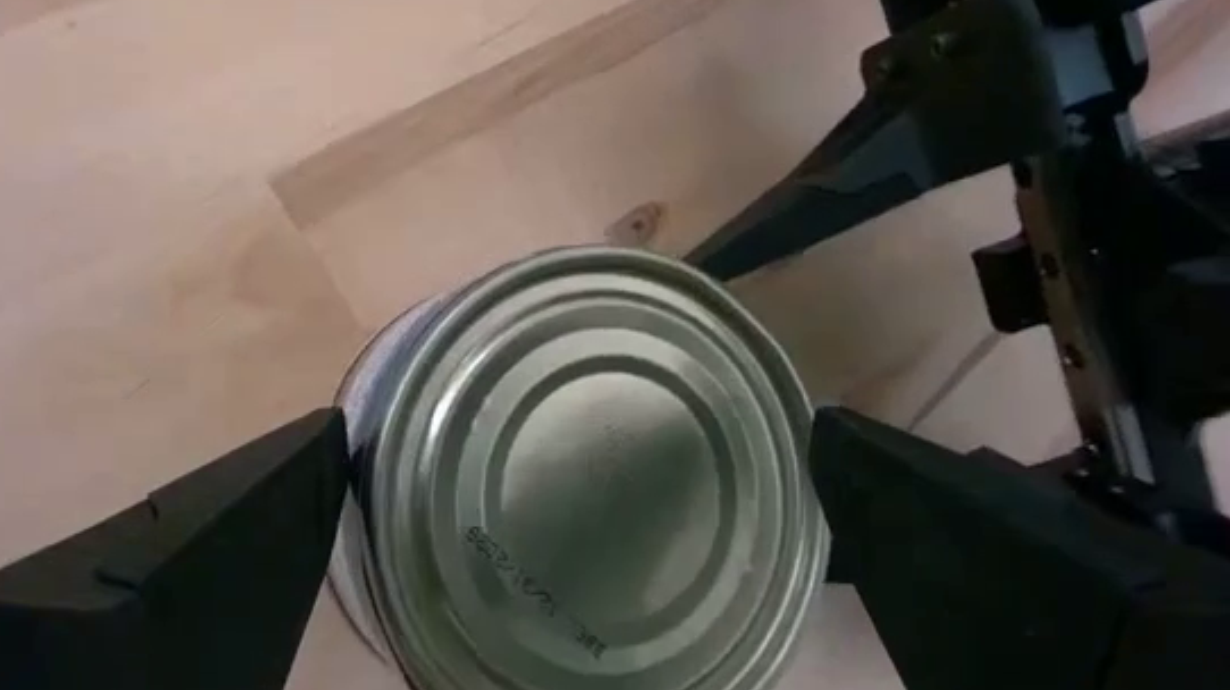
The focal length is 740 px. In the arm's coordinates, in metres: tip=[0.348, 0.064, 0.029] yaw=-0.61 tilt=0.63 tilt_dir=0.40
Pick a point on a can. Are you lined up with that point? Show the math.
Can: at (579, 484)
Spot straight below the gripper: (570, 435)
Gap right in the picture: about 0.002 m
Gap up in the picture: about -0.007 m
Picture right, in the arm's axes = (cos(yaw), sin(yaw)) = (cos(-0.61), sin(-0.61)) = (0.820, -0.573)
Picture up, in the arm's axes = (-sin(yaw), cos(yaw)) = (0.573, 0.820)
Move = gap right * picture right + gap up * picture up = 0.002 * (0.820, -0.573) + (-0.007) * (0.573, 0.820) = (-0.002, -0.007) m
New position = tip + move = (0.348, 0.064) + (-0.002, -0.007) = (0.346, 0.057) m
Distance to move = sqrt((-0.002)^2 + (-0.007)^2) = 0.007 m
Lined up (within 0.02 m)? 0.007 < 0.02, so yes
